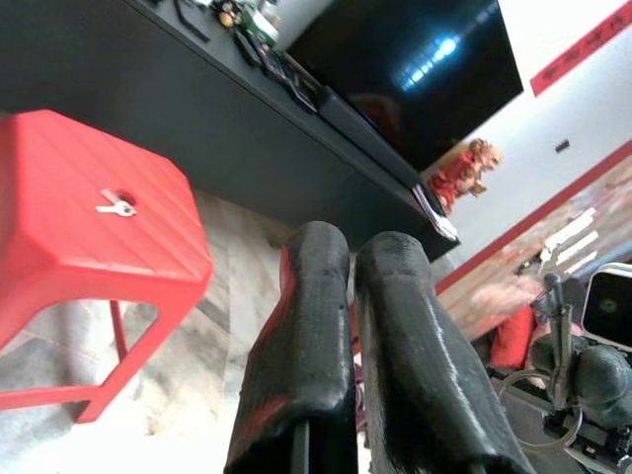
the surface at column 186, row 385 z distance from camera: 99 centimetres
the surface at column 73, row 169 depth: 54 centimetres
proximity winner the surface at column 89, row 317 vs the surface at column 72, row 246: The surface at column 72, row 246
the surface at column 219, row 63 depth (from camera): 85 centimetres
the surface at column 80, row 430 minus the surface at column 580, row 425 depth: 56 centimetres
